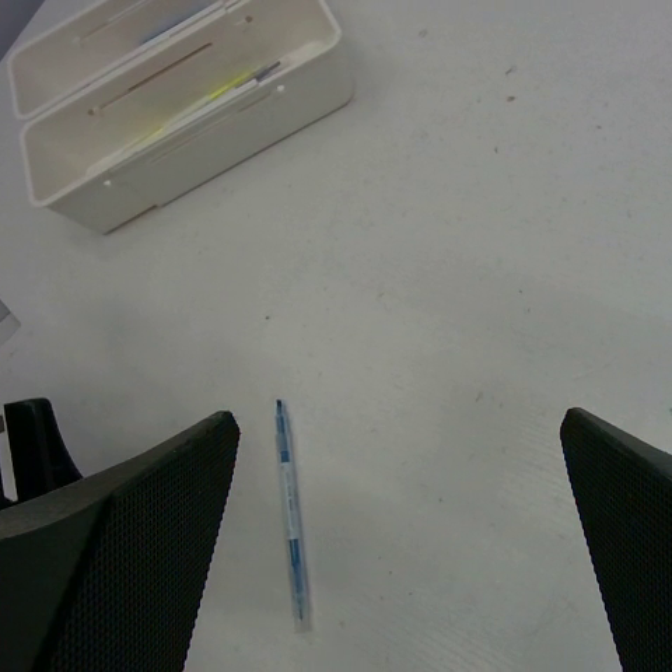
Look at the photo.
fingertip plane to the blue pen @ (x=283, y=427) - 11 cm
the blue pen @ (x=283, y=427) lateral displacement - 8 cm left
